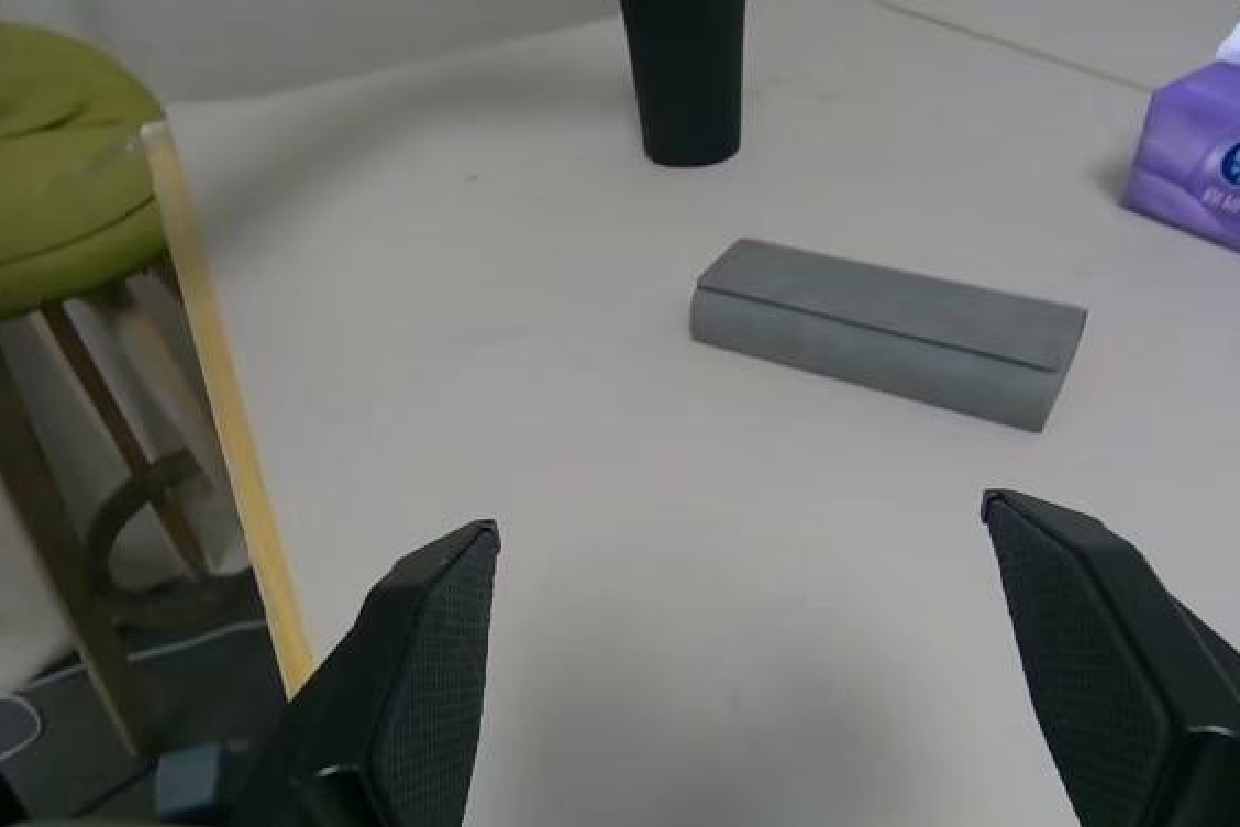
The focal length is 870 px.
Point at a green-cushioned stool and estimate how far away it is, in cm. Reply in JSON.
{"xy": [69, 203], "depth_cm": 72.4}
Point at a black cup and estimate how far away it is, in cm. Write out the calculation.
Pixel: (684, 12)
Edge pixels: (634, 67), (742, 67)
Size in the image = 742 - 634 = 108 px
True size ≈ 6.3 cm
Depth = focal length · true size / size in the image = 870 · 6.3 / 108 = 50.8 cm
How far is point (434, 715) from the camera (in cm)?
9.8
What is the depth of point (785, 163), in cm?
52.9
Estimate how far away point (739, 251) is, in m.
0.395
